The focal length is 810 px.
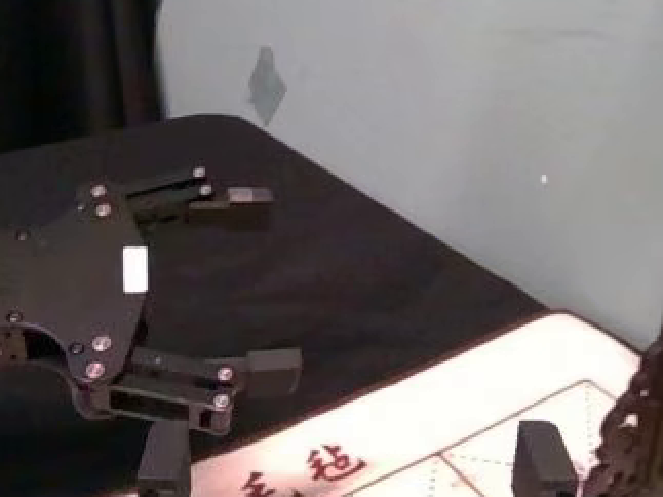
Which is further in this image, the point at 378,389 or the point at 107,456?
the point at 378,389

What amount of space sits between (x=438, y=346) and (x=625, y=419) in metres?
0.158

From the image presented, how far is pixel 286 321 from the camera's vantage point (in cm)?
48.2

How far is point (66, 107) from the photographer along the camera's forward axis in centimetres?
88.5

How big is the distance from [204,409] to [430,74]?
13.34 inches

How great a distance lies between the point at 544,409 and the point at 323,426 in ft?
0.365

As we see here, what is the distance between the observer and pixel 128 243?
11.43 inches

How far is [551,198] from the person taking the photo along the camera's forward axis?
480 millimetres

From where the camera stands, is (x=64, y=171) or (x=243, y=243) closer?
(x=243, y=243)

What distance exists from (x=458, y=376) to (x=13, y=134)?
0.644 metres

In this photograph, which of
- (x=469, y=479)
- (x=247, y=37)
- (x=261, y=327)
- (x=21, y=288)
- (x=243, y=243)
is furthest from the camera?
(x=247, y=37)

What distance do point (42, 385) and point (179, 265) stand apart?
0.432 ft

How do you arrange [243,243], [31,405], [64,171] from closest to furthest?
[31,405], [243,243], [64,171]

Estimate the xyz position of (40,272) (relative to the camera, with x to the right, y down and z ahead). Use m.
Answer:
(-0.101, 0.008, 0.278)

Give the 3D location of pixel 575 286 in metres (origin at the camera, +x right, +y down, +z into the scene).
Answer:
(0.144, 0.022, 0.483)

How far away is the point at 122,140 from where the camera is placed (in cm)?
72.7

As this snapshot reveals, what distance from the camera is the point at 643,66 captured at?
402 millimetres

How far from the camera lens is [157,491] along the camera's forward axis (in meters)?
0.147

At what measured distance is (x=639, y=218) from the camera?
17.00 inches

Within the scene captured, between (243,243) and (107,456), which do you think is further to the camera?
(243,243)

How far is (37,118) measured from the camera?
89.3 cm

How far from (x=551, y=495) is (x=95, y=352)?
0.534ft

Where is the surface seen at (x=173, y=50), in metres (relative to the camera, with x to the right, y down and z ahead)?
(-0.171, -0.215, 0.860)
